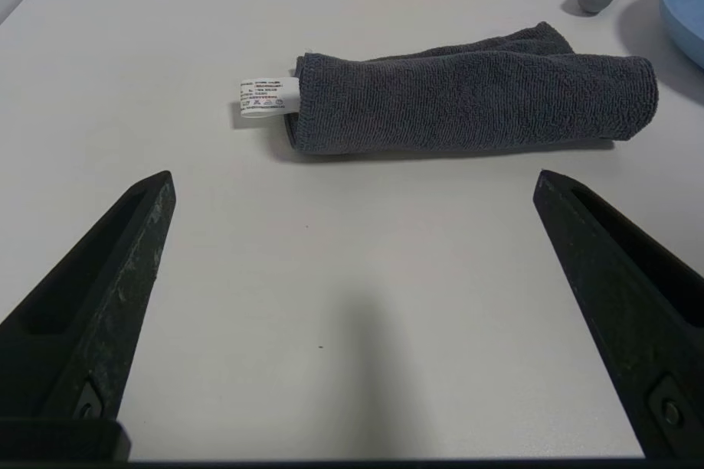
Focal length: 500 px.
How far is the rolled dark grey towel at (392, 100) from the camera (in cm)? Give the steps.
Real span ≈ 20.4 cm
Opposite edges: (242, 116), (654, 74)
Span in pixels = √((654 − 242)² + (116 − 74)²) = 414 px
Distance from the camera = focal length × real span ÷ span in pixels = 500 × 20.4 ÷ 414 = 24.6 cm
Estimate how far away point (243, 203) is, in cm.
23.6
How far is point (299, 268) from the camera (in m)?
0.21
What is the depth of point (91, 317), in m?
0.08
